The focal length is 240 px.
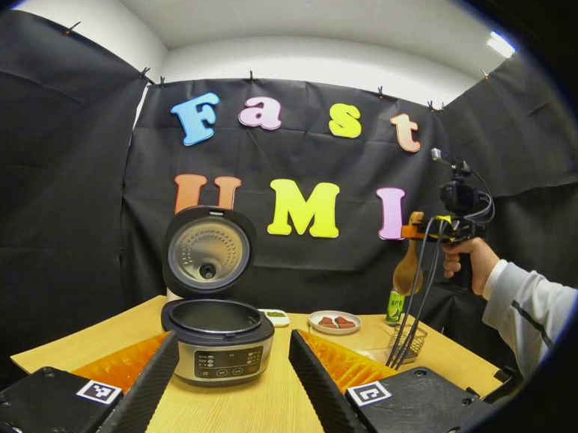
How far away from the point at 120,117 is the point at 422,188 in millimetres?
1732

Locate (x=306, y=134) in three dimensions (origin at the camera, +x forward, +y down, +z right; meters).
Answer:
(1.242, -0.510, 0.110)

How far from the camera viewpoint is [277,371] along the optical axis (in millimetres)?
460

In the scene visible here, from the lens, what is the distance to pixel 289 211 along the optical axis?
121.4cm

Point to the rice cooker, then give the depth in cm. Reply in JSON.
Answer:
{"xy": [219, 345], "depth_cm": 35.2}

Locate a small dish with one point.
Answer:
(277, 317)

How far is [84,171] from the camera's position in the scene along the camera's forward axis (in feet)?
2.555

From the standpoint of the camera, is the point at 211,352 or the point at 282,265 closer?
the point at 211,352

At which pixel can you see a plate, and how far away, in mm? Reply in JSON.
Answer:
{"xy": [334, 323], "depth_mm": 824}

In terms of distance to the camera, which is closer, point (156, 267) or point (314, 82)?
point (156, 267)

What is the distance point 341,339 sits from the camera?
0.702m

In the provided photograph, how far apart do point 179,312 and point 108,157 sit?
98.6 cm

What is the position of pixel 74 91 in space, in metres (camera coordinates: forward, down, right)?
(0.622, -0.719, -0.948)

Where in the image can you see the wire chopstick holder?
[407,341]

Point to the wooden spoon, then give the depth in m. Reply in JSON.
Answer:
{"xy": [409, 268], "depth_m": 0.508}

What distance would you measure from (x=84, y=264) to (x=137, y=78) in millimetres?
1241

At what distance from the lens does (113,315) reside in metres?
0.889

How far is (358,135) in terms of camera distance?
4.157ft

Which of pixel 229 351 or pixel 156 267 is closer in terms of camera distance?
pixel 229 351

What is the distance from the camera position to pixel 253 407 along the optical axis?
307 mm

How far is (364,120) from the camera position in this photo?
4.209 ft

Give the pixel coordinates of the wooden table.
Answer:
[245,416]

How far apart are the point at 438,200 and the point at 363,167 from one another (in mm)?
511
